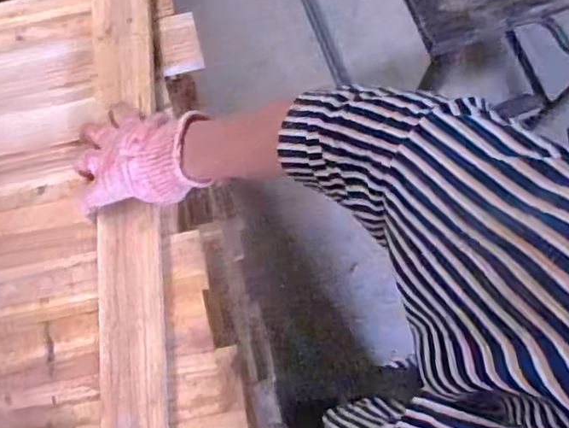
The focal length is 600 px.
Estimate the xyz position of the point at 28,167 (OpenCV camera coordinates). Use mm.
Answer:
(-271, -49, 631)

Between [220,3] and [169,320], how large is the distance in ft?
3.971

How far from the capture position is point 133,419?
0.557 m

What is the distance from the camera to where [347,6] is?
59.96 inches

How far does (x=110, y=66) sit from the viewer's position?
25.39 inches

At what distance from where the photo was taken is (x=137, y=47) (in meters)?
0.651

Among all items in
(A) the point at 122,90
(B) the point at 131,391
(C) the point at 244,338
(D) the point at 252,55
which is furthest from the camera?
(D) the point at 252,55

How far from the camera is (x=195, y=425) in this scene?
0.573m

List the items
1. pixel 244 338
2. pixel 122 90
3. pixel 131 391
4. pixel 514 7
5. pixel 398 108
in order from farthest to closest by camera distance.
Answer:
pixel 244 338 → pixel 514 7 → pixel 122 90 → pixel 131 391 → pixel 398 108

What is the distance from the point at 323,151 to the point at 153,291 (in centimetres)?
28.0

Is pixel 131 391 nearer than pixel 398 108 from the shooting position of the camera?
No

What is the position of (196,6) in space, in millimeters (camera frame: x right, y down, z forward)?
(-239, -559, 1639)

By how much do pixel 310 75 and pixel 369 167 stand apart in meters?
1.037

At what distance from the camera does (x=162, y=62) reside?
2.176 ft

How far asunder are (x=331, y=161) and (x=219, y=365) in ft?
0.942

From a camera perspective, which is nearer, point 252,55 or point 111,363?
point 111,363

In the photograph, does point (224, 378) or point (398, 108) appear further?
point (224, 378)

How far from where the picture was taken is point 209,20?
1.594m

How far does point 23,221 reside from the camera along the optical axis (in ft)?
2.034

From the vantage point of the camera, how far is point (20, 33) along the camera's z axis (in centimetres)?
67.6

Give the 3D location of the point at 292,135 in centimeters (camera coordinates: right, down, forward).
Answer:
(0.5, -5.2, 40.1)

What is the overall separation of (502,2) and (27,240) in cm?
58.3
